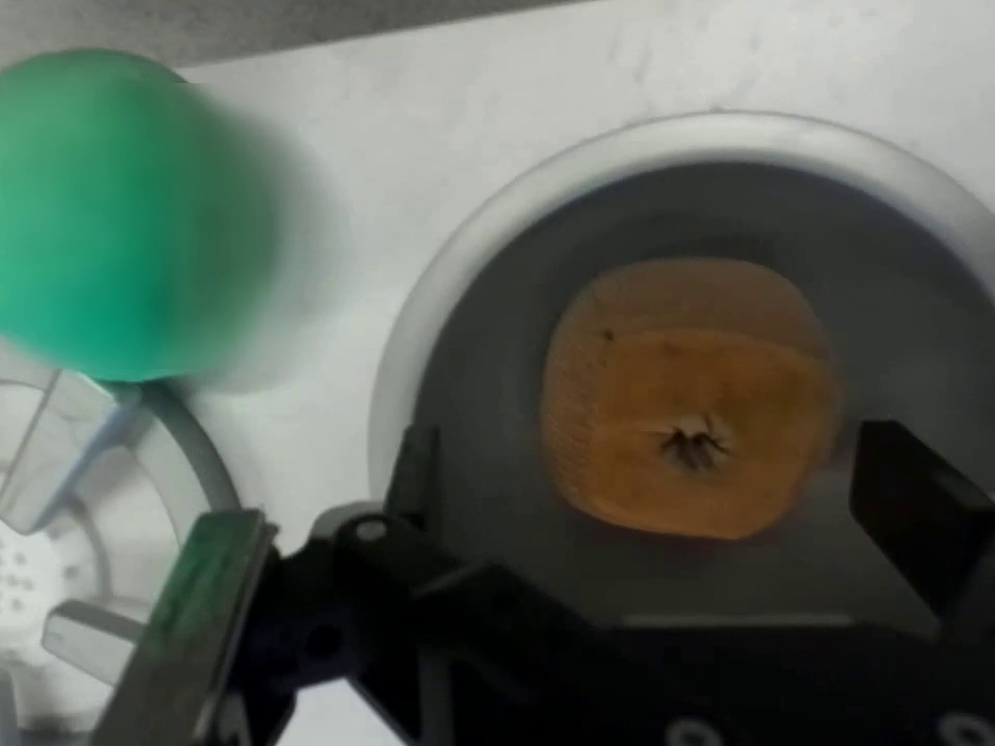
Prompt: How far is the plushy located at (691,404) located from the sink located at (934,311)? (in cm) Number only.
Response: 5.8

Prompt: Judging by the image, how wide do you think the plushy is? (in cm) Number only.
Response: 6.8

